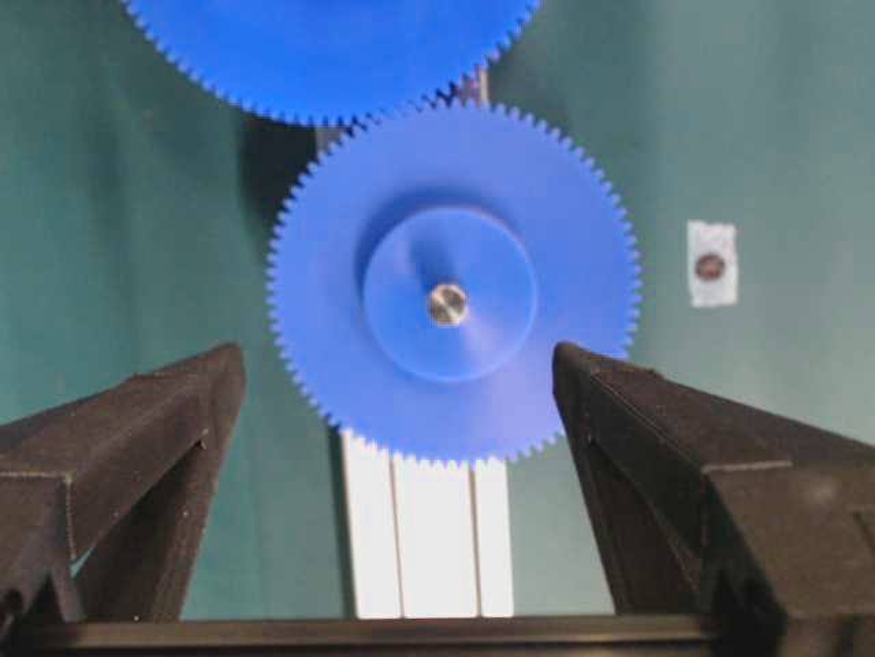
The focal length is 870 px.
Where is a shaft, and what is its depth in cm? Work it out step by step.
Position in the image: (449, 304)
Edges: (448, 284), (448, 325)
Span in the image = 325 - 284 = 41 px
Actual span ~ 1.2 cm
Depth = focal length * actual span / span in the image = 870 * 1.2 / 41 = 25.5 cm
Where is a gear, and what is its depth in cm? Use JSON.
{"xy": [412, 205], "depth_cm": 27.8}
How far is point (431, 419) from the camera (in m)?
0.291
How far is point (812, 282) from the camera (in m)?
0.328
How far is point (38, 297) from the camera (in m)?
0.348
